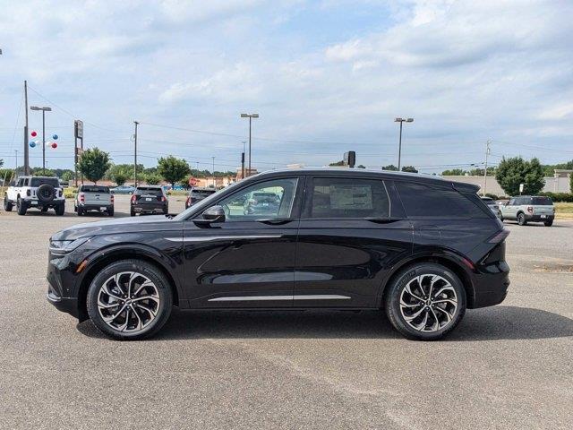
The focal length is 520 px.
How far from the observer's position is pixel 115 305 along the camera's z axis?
16.4 ft

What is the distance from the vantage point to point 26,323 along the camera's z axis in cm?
554

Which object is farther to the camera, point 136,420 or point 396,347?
point 396,347

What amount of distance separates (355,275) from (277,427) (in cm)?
213

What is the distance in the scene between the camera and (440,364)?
4586 mm

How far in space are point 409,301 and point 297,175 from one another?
5.63 feet

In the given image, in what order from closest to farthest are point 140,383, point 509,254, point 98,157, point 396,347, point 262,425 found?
point 262,425
point 140,383
point 396,347
point 509,254
point 98,157

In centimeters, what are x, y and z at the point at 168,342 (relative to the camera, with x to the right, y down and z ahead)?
(-114, 124, 501)

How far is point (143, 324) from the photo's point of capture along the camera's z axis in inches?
198

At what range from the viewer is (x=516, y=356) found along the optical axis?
4812mm

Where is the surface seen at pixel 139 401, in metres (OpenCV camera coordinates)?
(-1.05, 1.33, 3.68)

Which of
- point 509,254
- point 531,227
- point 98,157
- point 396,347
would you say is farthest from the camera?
point 98,157

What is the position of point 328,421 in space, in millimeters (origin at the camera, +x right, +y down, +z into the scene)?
(276, 1370, 3428)

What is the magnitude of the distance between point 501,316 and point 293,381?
3.37 meters

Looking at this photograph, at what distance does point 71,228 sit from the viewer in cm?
525

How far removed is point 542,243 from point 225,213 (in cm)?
1439

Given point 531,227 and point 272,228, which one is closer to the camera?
point 272,228

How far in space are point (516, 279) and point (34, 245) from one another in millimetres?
10576

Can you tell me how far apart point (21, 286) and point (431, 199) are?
5.85 meters

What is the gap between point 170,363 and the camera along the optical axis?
446cm

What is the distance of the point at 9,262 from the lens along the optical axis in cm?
976

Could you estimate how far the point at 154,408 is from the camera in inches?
141

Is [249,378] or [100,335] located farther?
[100,335]
